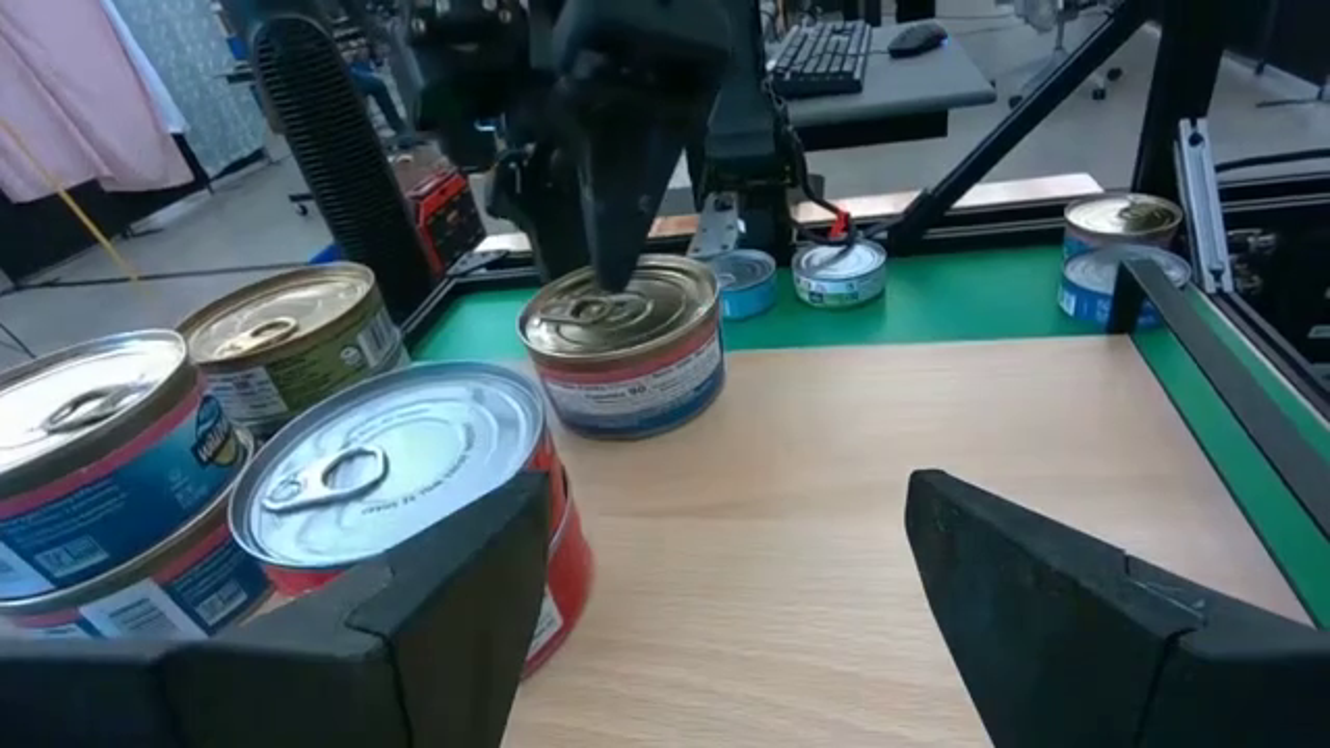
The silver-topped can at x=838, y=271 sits 61 cm from the camera.
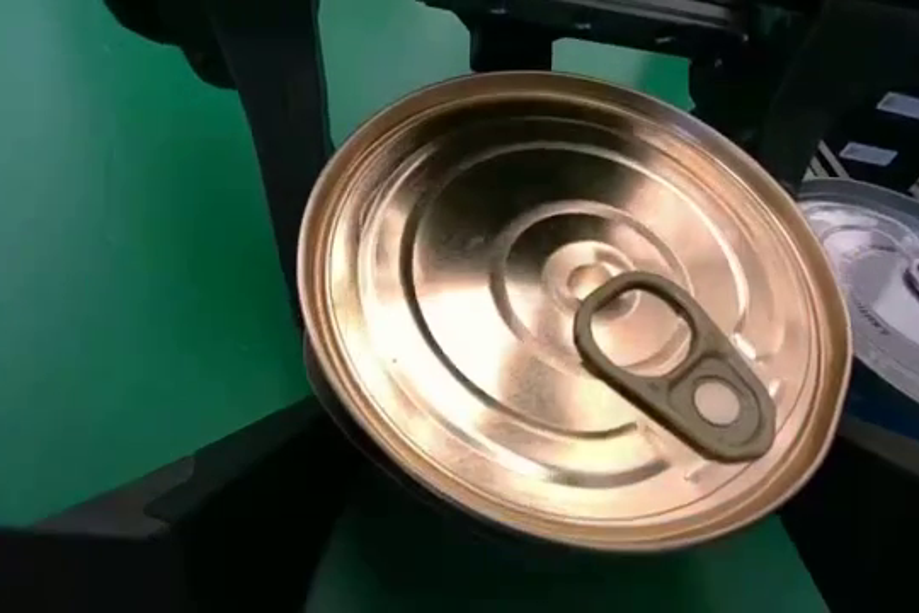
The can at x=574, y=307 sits 8 cm from the camera.
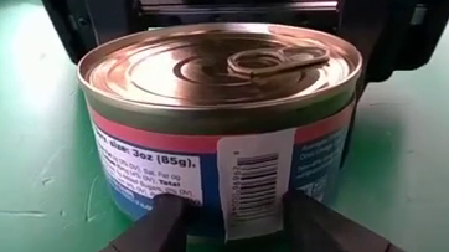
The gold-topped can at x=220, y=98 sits 10 cm from the camera.
